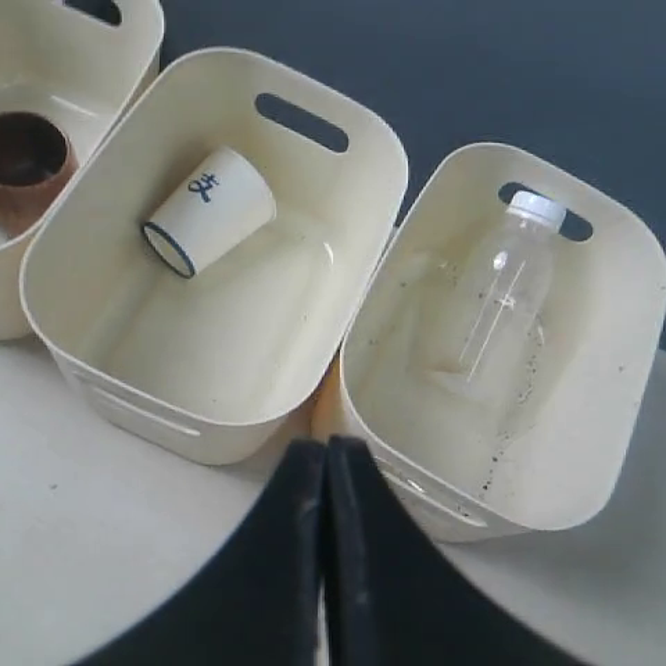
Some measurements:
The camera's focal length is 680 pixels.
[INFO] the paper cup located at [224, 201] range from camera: 51.1 centimetres
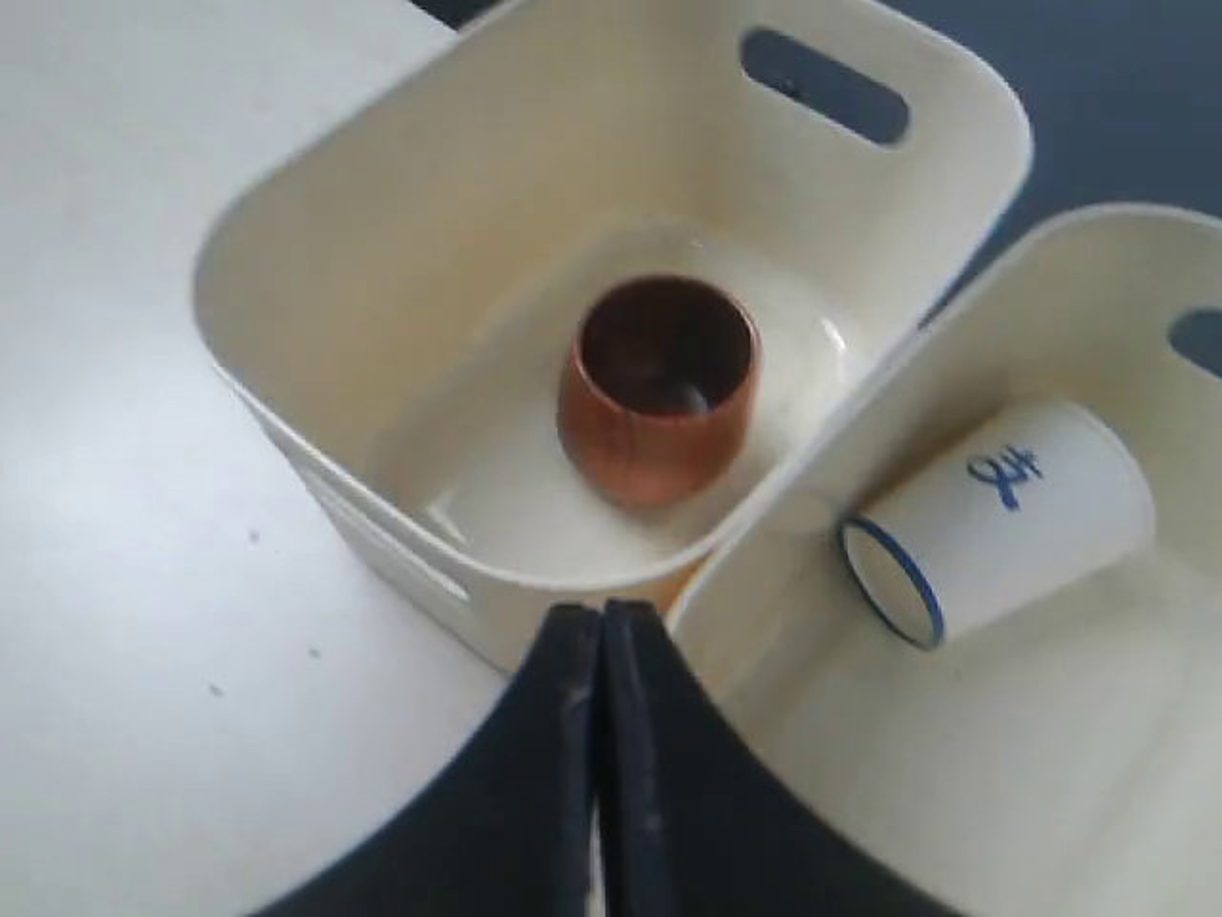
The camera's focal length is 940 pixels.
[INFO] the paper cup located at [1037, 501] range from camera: 32.1 centimetres
